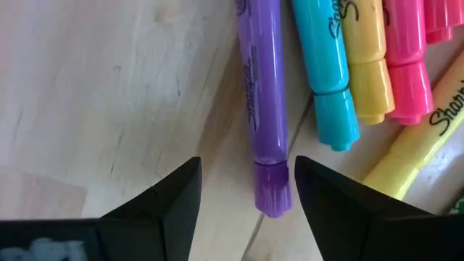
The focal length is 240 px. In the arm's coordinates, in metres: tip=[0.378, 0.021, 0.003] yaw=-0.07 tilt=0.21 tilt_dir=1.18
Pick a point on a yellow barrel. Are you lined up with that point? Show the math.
Yellow barrel: at (428, 138)
Going straight down, the gripper lands at: (252, 168)
Offset right in the image ~ 0.083 m
Offset up in the image ~ 0.015 m
Image right, in the arm's axes = (cos(yaw), sin(yaw)) = (cos(-0.07), sin(-0.07)) = (0.998, -0.070)
Image up, in the arm's axes = (-sin(yaw), cos(yaw)) = (0.070, 0.998)
Move = offset right * image right + offset up * image up = 0.083 * (0.998, -0.070) + 0.015 * (0.070, 0.998) = (0.084, 0.009) m
Goal = tip + move = (0.378, 0.021) + (0.084, 0.009) = (0.462, 0.030) m
Length of the move = sqrt(0.084**2 + 0.009**2) = 0.084 m
Lined up (within 0.02 m)? 0.084 >= 0.02, so no
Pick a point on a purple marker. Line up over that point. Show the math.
Purple marker: at (262, 109)
Going straight down, the gripper lands at: (252, 168)
Offset right in the image ~ 0.002 m
Offset up in the image ~ 0.028 m
Image right, in the arm's axes = (cos(yaw), sin(yaw)) = (cos(-0.07), sin(-0.07)) = (0.998, -0.070)
Image up, in the arm's axes = (-sin(yaw), cos(yaw)) = (0.070, 0.998)
Move = offset right * image right + offset up * image up = 0.002 * (0.998, -0.070) + 0.028 * (0.070, 0.998) = (0.004, 0.028) m
Goal = tip + move = (0.378, 0.021) + (0.004, 0.028) = (0.382, 0.049) m
Length of the move = sqrt(0.004**2 + 0.028**2) = 0.028 m
Lined up to begin with (within 0.02 m)? 0.028 >= 0.02, so no
